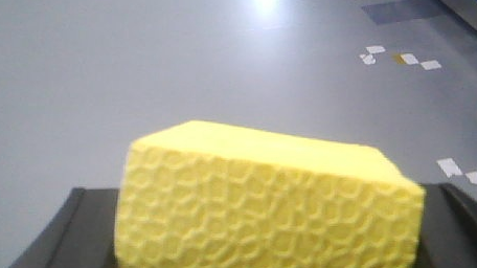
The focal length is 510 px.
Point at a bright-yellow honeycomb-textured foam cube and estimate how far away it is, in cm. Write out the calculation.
Position in the image: (260, 239)
Edges: (115, 235), (417, 235)
Apparent size = 417 - 115 = 302 px
True size ~ 5.2 cm
Distance from the camera = focal length * true size / apparent size = 510 * 5.2 / 302 = 8.8 cm
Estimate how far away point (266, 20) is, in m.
2.238
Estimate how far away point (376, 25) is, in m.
2.175
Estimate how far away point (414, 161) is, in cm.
152.8
